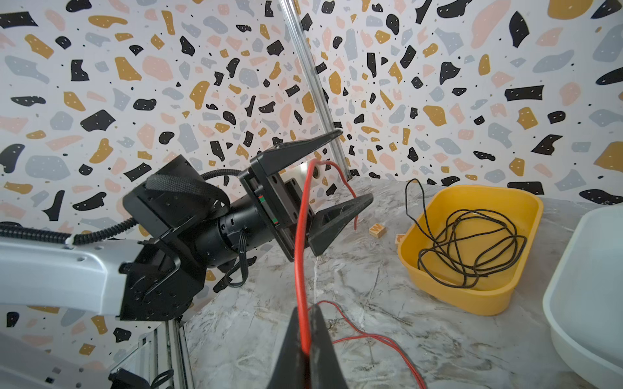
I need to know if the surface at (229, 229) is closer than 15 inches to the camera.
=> Yes.
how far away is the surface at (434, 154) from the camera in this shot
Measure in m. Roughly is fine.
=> Around 0.59 metres.
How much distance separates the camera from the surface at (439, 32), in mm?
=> Around 452 millimetres.
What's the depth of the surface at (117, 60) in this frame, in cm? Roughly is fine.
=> Around 50 centimetres.
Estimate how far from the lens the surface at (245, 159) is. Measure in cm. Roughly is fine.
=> Around 69 centimetres.
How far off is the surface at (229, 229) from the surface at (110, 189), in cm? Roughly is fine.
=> Around 49 centimetres.
